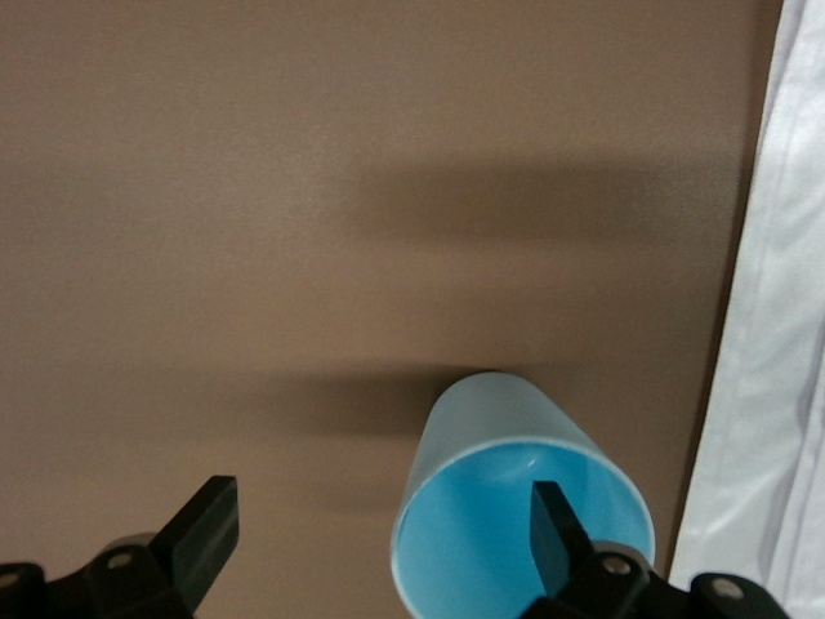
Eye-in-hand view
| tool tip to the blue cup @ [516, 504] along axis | 0.049 meters |
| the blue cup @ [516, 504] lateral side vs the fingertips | Right |
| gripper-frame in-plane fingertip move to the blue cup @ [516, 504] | Right 0.053 meters, down 0.024 meters |
